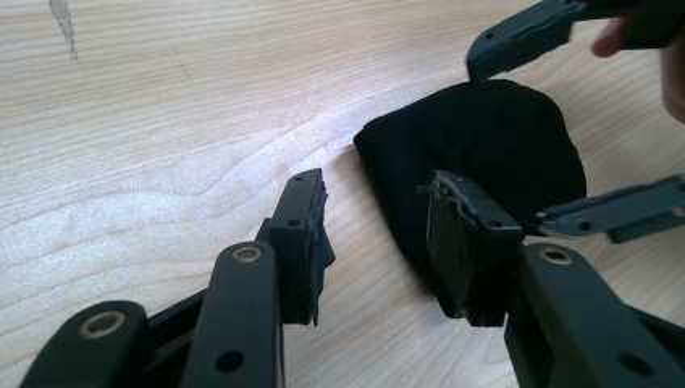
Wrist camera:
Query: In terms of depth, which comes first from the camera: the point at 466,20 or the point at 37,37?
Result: the point at 37,37
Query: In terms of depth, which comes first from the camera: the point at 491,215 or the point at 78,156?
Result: the point at 491,215
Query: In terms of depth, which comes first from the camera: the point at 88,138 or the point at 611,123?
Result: the point at 88,138
